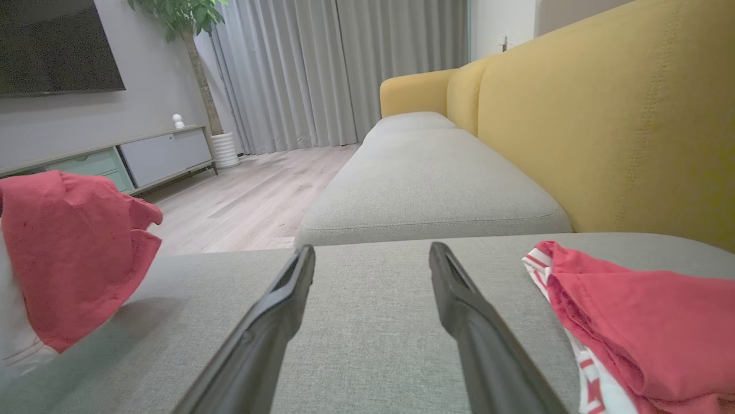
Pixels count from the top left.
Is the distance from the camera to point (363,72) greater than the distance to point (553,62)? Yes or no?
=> Yes
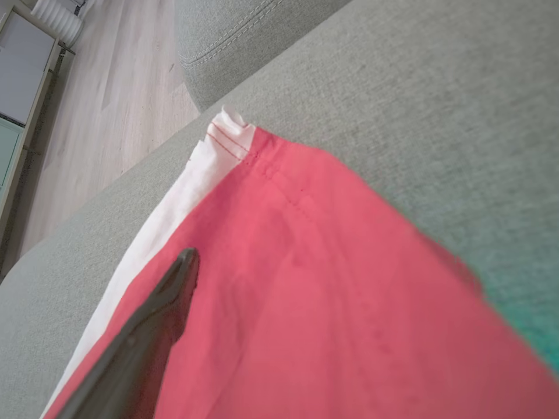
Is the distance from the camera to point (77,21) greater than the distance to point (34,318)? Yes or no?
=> Yes
